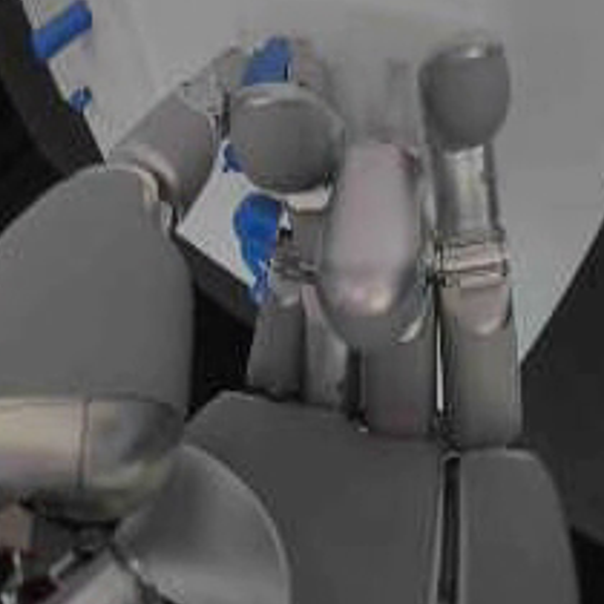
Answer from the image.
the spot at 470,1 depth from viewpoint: 9.4 centimeters.
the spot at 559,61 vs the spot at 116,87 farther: The spot at 116,87.
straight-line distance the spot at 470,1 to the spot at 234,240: 19.2 centimeters.
